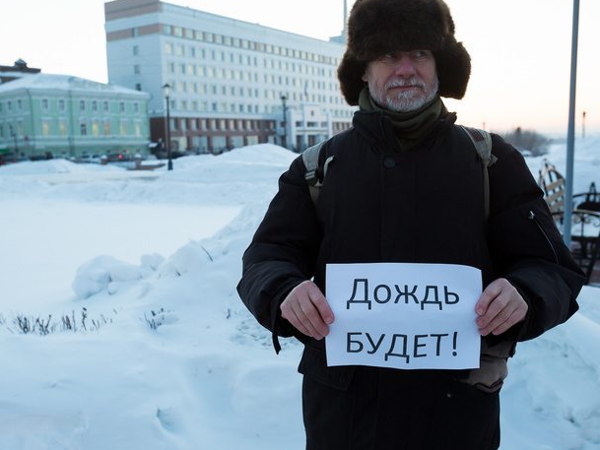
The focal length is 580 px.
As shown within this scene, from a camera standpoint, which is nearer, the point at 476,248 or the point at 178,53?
the point at 476,248

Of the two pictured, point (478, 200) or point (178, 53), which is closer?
point (478, 200)

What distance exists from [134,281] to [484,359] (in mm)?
5615

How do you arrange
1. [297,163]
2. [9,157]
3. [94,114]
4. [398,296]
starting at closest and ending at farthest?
[398,296]
[297,163]
[9,157]
[94,114]

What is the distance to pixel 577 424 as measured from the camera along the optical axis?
3.26 m

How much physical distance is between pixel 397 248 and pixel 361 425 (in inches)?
21.8

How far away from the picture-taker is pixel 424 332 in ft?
5.45

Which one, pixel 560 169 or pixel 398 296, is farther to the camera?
pixel 560 169

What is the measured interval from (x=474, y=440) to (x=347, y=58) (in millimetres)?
1344

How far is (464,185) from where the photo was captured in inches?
69.0

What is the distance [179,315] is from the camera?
473cm

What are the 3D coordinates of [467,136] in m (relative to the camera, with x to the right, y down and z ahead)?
(0.53, -0.28, 1.83)

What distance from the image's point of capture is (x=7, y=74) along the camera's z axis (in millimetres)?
73618

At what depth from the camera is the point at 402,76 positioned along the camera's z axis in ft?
6.15

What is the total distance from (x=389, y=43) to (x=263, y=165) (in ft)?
72.7

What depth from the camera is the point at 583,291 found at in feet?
17.1

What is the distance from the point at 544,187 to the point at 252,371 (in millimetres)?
4632

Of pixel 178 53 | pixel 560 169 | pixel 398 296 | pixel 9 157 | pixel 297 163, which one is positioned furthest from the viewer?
pixel 178 53

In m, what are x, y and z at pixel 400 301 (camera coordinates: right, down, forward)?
(0.29, 0.22, 1.67)

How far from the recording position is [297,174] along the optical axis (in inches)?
75.8

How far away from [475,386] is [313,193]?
2.56 feet

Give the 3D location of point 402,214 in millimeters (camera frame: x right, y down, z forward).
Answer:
(305, -32, 1729)

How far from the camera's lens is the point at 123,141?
68472 millimetres
